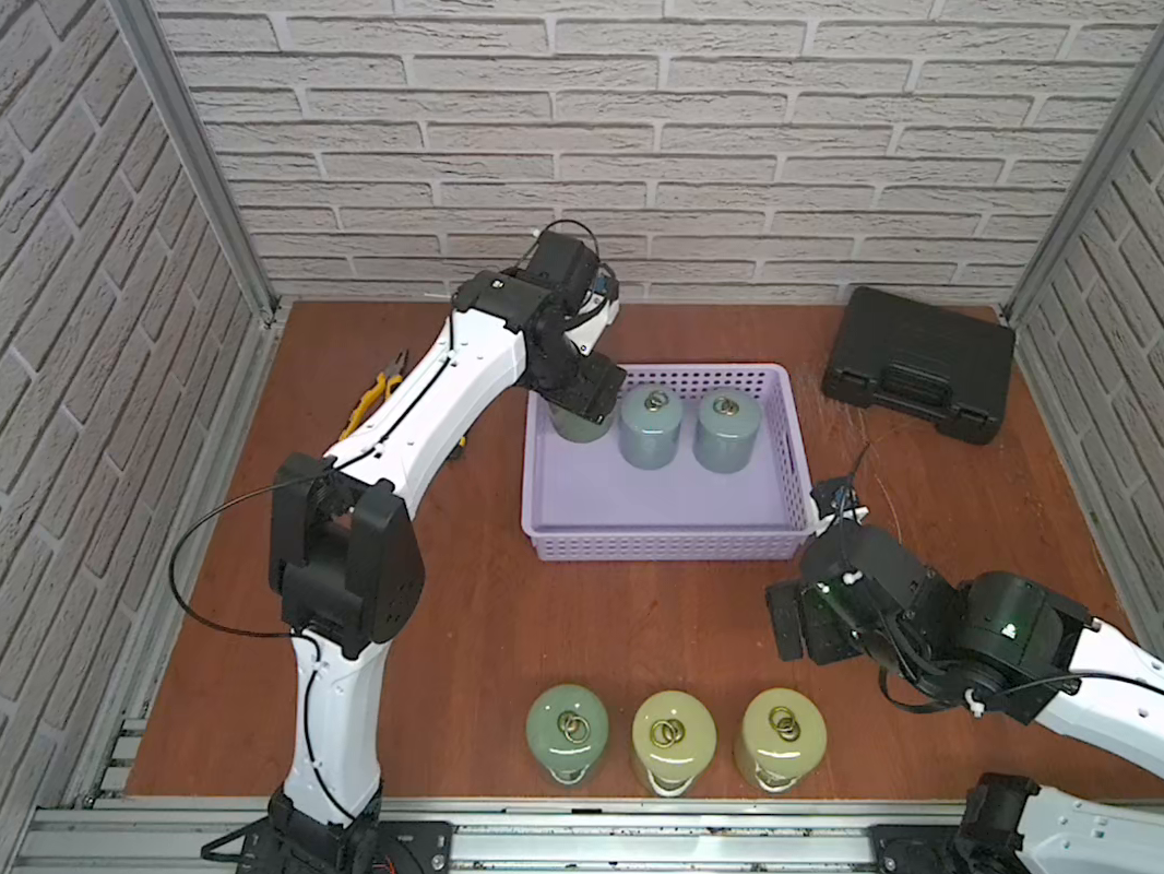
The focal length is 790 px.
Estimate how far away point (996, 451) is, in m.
1.07
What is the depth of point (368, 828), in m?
0.67
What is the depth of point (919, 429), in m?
1.08
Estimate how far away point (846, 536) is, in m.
0.57
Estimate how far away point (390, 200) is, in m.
1.12
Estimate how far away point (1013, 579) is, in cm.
52.3
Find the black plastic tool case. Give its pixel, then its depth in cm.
(952, 367), 108.6 cm
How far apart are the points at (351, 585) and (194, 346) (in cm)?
69.4
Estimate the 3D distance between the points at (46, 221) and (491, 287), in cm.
47.2
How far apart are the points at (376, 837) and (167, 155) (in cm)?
82.9
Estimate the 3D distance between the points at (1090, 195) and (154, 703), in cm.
130.9
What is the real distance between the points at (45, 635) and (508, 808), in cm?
49.3
